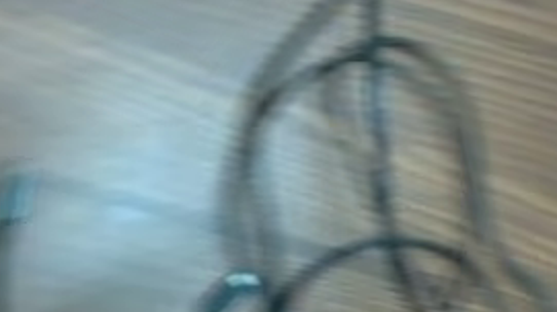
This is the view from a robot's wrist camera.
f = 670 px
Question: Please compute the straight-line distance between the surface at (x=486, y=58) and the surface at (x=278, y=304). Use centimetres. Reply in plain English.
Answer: The distance of the surface at (x=486, y=58) from the surface at (x=278, y=304) is about 20.5 cm.

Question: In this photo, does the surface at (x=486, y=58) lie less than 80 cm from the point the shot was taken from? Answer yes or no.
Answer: Yes

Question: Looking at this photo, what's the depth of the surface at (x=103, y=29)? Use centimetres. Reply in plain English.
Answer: Along the camera's viewing axis, the surface at (x=103, y=29) is 34.7 cm out.

